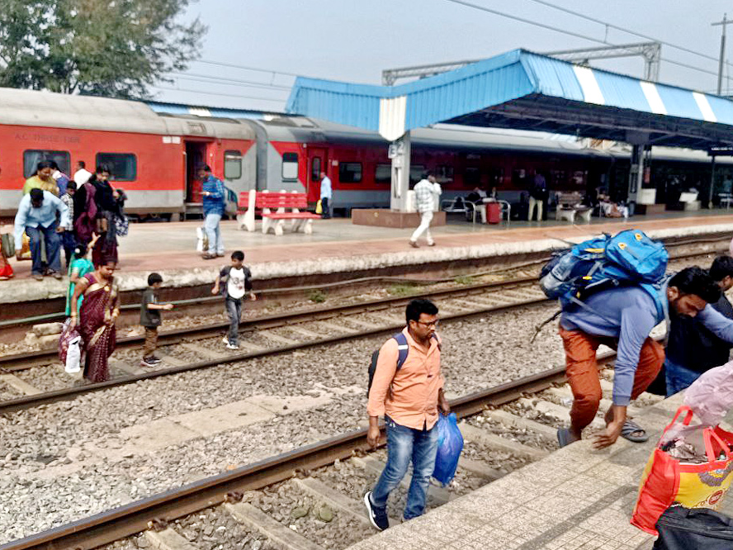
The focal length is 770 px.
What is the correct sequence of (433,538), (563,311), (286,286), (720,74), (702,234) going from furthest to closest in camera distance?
(720,74) > (702,234) > (286,286) > (563,311) > (433,538)

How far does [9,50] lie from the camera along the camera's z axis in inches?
1441

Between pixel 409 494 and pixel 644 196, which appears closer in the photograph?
pixel 409 494

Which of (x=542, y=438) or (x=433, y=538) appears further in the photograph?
(x=542, y=438)

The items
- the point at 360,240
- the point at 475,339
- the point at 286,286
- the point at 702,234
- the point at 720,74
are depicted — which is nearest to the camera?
the point at 475,339

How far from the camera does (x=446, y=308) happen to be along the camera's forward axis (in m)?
13.1

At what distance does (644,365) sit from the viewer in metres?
5.27

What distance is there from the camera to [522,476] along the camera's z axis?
16.8 ft

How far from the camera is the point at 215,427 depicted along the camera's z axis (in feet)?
22.7

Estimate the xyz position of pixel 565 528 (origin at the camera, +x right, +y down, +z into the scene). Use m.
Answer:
(1.13, 1.44, 4.36)

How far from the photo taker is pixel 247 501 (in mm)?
5376

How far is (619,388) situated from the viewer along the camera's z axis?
500cm

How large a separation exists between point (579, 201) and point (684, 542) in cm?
2820

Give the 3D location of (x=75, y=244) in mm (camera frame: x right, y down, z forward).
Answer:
(-4175, -432, 11094)

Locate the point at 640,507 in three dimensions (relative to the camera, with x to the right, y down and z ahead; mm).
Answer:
(1527, 1296, 4276)

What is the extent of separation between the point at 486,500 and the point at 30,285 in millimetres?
7807

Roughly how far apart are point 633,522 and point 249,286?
276 inches

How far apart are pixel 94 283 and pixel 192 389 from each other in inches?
57.7

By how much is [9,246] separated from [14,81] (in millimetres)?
29627

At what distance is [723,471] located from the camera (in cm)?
407

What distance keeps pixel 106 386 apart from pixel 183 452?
6.52 feet

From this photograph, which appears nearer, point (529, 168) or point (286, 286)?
point (286, 286)

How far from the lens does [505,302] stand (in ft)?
44.8
